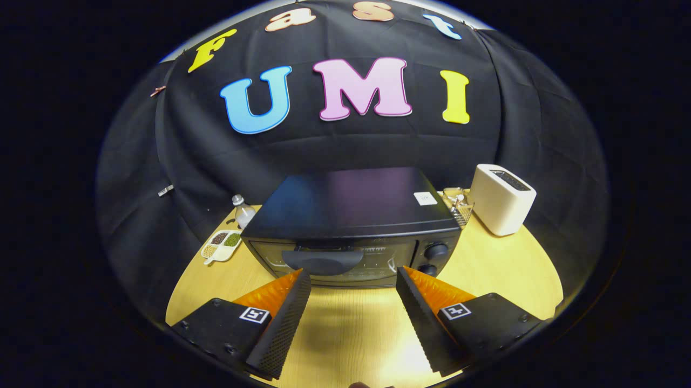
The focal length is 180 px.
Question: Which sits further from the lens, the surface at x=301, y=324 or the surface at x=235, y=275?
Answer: the surface at x=235, y=275

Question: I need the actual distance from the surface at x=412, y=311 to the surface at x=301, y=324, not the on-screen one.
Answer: roughly 27.3 cm

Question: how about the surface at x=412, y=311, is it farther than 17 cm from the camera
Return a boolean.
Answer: false

